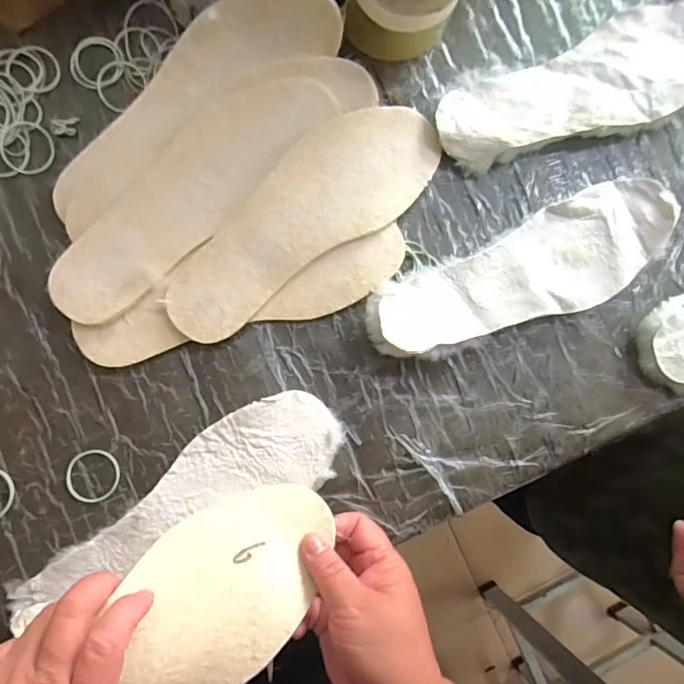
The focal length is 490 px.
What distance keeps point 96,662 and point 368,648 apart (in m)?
0.141

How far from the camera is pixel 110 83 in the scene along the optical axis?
1.386ft

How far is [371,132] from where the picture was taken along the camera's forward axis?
1.400 ft

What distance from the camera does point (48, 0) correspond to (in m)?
0.408

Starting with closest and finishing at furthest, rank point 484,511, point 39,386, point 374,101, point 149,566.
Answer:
point 149,566, point 39,386, point 374,101, point 484,511

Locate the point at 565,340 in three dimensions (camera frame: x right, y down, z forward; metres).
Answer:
(0.197, 0.000, 0.445)

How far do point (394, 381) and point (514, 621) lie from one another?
2.966 ft

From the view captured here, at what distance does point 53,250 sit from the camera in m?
0.404

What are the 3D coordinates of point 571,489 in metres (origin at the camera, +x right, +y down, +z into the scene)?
(0.323, 0.210, 0.695)

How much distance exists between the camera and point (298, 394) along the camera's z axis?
396mm

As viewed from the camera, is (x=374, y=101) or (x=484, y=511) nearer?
(x=374, y=101)

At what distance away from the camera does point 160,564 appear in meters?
0.286

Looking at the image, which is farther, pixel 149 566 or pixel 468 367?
pixel 468 367

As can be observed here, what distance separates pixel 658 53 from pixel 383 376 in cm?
36.4

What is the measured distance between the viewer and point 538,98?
44.7 centimetres

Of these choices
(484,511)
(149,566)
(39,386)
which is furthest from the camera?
(484,511)

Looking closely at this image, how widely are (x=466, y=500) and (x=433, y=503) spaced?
0.029 m

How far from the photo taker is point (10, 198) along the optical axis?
404 mm

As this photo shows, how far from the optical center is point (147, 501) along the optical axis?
371mm

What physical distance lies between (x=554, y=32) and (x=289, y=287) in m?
0.335

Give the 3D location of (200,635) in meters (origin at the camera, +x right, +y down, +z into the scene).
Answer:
(-0.084, 0.173, 0.277)

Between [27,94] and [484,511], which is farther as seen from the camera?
[484,511]

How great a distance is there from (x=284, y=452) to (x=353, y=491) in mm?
69
